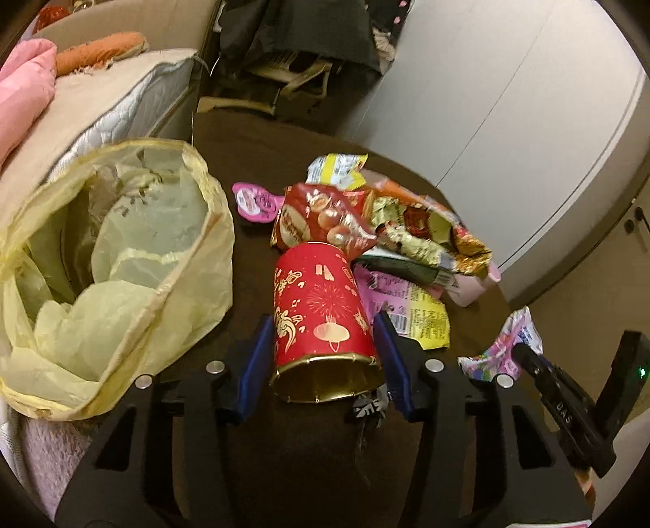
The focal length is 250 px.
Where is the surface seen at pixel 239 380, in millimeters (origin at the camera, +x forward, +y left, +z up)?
(71, 27, -39)

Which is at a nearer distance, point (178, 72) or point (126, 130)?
point (126, 130)

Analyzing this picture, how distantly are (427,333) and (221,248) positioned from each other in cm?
19.8

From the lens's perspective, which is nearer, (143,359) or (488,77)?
(143,359)

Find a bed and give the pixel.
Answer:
(101,94)

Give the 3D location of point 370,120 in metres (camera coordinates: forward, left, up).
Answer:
(1.210, -0.269, 0.769)

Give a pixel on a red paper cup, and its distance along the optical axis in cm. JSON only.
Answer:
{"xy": [320, 308], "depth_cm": 11.7}

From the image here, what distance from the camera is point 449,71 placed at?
26.36 inches

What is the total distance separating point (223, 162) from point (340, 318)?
0.236 m

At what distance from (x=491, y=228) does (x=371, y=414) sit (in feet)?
2.217

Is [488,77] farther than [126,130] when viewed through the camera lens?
Yes

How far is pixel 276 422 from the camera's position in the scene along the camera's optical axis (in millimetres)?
131

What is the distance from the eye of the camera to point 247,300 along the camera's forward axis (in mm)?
176

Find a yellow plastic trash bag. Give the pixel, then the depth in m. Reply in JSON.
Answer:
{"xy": [121, 252], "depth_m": 0.143}

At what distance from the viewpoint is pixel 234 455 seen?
0.351 ft

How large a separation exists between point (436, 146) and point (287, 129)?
0.681 m

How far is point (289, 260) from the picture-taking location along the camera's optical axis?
0.148m

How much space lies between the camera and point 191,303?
0.432 feet

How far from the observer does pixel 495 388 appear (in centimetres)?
5.8

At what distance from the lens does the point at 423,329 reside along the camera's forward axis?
0.729ft
